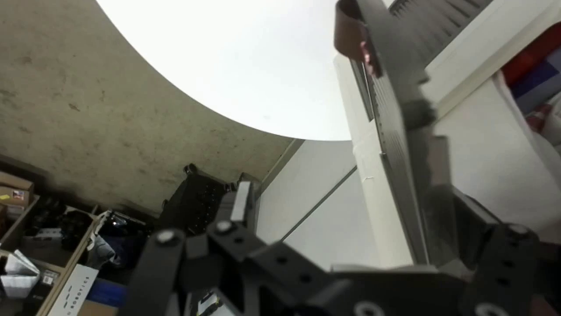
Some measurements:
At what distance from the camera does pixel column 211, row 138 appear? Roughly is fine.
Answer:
It's about 6 ft away.
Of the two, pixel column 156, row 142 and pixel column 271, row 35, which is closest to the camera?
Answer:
Pixel column 271, row 35 is closer to the camera.
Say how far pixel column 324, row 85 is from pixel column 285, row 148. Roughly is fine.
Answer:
I get 4 ft.
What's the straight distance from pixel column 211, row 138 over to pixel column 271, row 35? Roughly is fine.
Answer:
roughly 4 ft
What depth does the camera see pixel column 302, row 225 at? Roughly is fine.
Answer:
Close to 4 ft.
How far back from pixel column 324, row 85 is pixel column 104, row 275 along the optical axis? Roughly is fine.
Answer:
5 ft, approximately.
